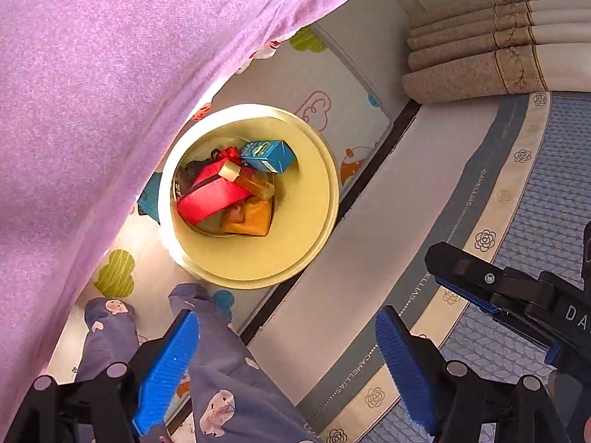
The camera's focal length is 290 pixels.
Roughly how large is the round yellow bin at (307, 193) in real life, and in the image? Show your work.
Physical size ≈ 28.3 cm
Edges: (244, 289), (253, 104)
Apparent size = √((253 - 244)² + (289 - 104)²) = 185 px
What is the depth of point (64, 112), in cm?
10.8
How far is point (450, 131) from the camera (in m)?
0.585
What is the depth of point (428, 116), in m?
0.702
